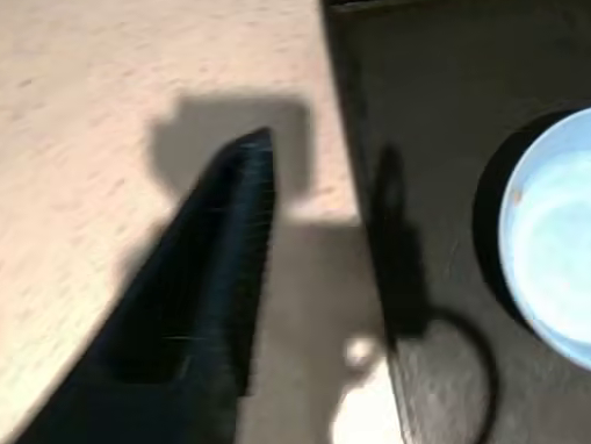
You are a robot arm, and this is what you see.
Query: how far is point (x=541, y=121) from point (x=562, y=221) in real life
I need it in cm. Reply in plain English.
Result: About 5 centimeters.
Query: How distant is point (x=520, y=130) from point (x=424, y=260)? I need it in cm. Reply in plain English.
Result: Estimated: 8 centimeters.
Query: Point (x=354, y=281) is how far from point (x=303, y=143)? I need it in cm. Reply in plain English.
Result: Looks like 7 centimeters.
